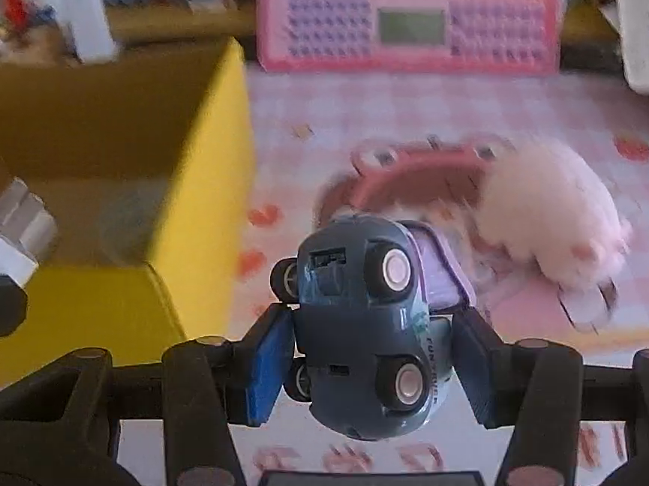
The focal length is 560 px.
Please work out how wide the pale pink plush toy is. Round it. Answer: 7cm.
the depth at the yellow box? Round it. Answer: 42cm.
